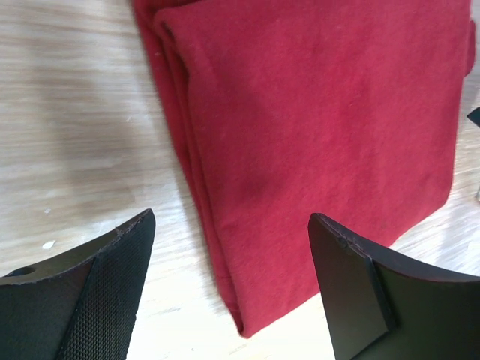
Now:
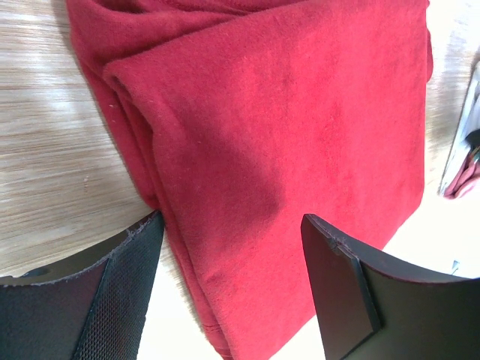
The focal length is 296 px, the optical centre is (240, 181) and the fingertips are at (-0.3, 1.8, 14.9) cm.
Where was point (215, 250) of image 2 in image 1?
[233, 200]
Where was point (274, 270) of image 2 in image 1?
[287, 234]
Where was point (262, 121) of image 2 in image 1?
[288, 84]
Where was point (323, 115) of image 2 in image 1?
[350, 90]
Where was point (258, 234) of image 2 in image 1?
[275, 194]
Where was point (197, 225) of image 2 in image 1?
[220, 170]
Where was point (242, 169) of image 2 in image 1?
[266, 124]
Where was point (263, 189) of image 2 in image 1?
[284, 149]
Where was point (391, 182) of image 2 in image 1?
[416, 171]
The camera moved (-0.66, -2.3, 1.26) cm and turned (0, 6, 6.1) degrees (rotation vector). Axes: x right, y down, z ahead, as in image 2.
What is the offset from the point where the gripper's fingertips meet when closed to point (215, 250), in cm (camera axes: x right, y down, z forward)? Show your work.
In image 1: (233, 200)
Lens distortion: small
Corrected for the turn = (233, 200) rotated by (0, -6, -6.1) degrees = (204, 202)
Parallax in y = 202 − 250 = -48 px
Pixels from centre = 202 − 181 = 21 px
Depth = (focal length × move down − pixels from centre × move ahead) / parallax = (296 × (-2.3) − 21 × 1.26) / (-48) = (-680.8 − 26.46) / (-48) = -707.26 / (-48) = 14.7 cm
Right of the camera = (x − centre x) × depth / focal length = (215 − 240) × 14.7 / 296 = -1.2 cm
Down from the camera = (y − centre y) × depth / focal length = (250 − 181) × 14.7 / 296 = 3.4 cm
From the fingertips = (right, down, depth) − fingertips = (-1.2, 3.4, 14.7) − (-0.3, 1.8, 14.9) = (-0.9, 1.6, -0.2) cm
Would closing now pinch that exact spot? yes
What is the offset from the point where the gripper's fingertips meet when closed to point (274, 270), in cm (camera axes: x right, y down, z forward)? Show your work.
In image 1: (287, 234)
Lens distortion: small
Corrected for the turn = (287, 234) rotated by (0, -6, -6.1) degrees = (261, 230)
Parallax in y = 230 − 270 = -40 px
Pixels from centre = 230 − 181 = 49 px
Depth = (focal length × move down − pixels from centre × move ahead) / parallax = (296 × (-2.3) − 49 × 1.26) / (-40) = (-680.8 − 61.74) / (-40) = -742.54 / (-40) = 18.6 cm
Right of the camera = (x − centre x) × depth / focal length = (274 − 240) × 18.6 / 296 = 2.1 cm
Down from the camera = (y − centre y) × depth / focal length = (270 − 181) × 18.6 / 296 = 5.6 cm
From the fingertips = (right, down, depth) − fingertips = (2.1, 5.6, 18.6) − (-0.3, 1.8, 14.9) = (2.4, 3.8, 3.7) cm
Would closing now pinch that exact spot? no
